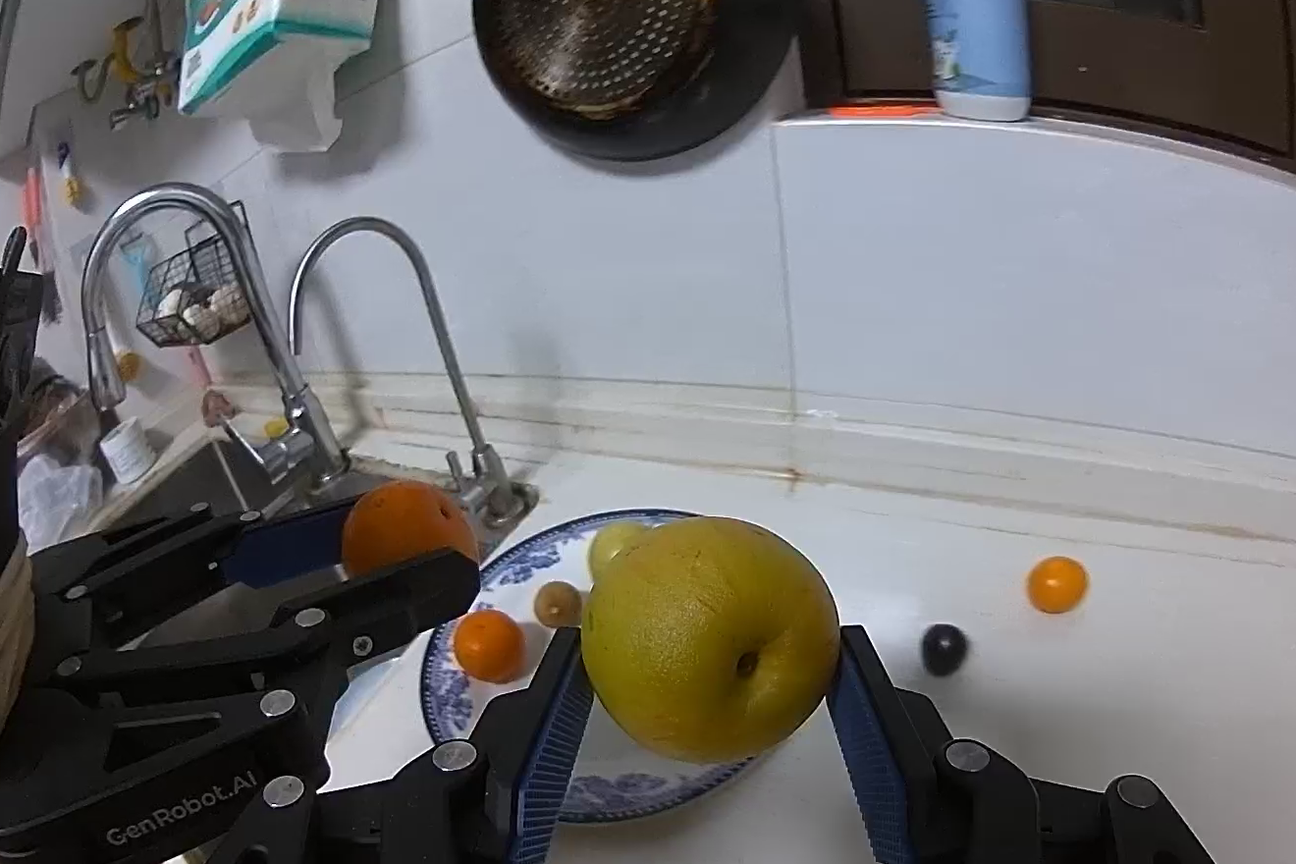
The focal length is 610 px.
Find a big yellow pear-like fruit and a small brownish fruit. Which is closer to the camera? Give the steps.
Big yellow pear-like fruit: pixel (709, 636), depth ≈ 9.6 cm
Small brownish fruit: pixel (559, 601), depth ≈ 33.0 cm
Compare the depths: 9.6 < 33.0
Closer to the camera: big yellow pear-like fruit
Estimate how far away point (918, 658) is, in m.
0.29
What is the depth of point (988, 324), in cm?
33.7
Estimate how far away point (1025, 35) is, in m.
0.24
